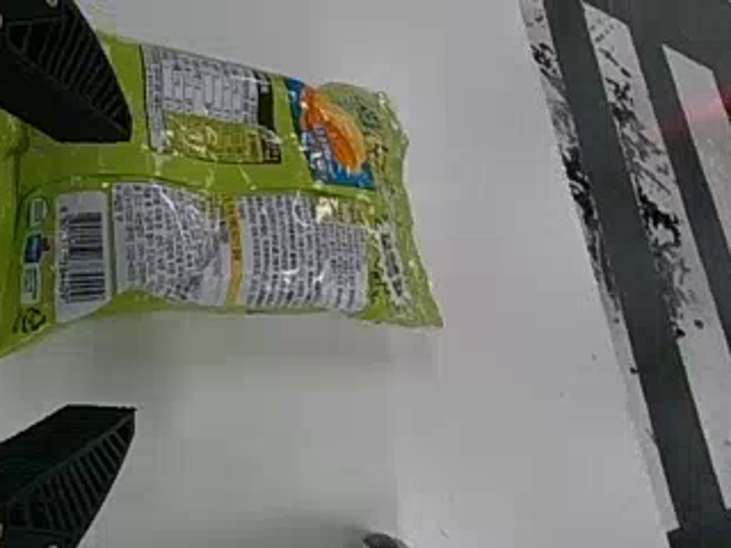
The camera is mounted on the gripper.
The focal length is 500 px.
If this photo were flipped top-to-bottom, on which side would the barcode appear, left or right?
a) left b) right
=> a)
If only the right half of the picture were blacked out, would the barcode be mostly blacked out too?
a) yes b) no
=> b)
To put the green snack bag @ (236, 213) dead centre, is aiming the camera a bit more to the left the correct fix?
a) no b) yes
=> b)
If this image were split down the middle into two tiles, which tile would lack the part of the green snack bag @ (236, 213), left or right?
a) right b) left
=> a)
